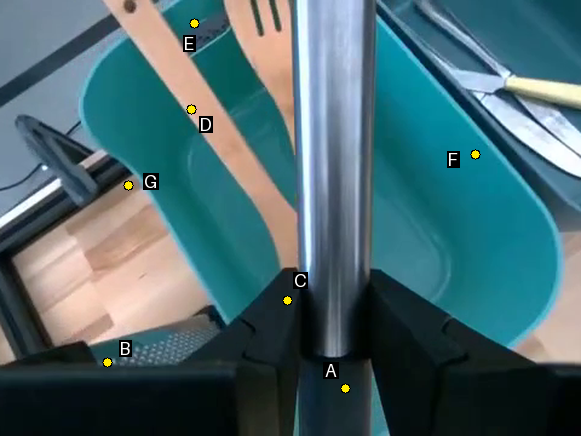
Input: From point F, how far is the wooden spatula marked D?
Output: 17.1 cm
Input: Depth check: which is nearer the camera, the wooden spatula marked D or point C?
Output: Point C
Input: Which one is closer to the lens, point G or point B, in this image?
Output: Point B
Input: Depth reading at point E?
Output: 26.5 cm
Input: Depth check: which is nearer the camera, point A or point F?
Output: Point A
